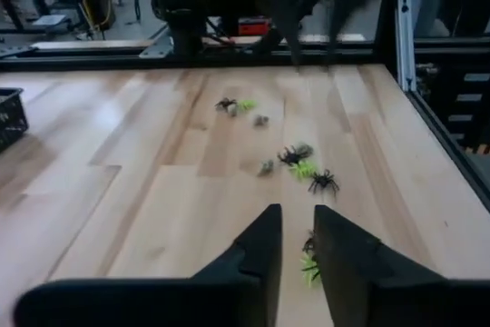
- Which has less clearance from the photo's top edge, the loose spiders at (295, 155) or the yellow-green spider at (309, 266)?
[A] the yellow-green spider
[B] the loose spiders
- B
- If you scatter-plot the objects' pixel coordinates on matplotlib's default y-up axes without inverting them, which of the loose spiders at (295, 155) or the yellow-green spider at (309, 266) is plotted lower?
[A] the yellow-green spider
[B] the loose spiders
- B
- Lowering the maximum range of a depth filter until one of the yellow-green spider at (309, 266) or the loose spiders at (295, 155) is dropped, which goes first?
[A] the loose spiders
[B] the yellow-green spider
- A
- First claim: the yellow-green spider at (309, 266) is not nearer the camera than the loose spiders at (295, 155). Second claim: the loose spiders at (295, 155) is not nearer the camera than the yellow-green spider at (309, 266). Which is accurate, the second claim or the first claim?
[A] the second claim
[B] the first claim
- A
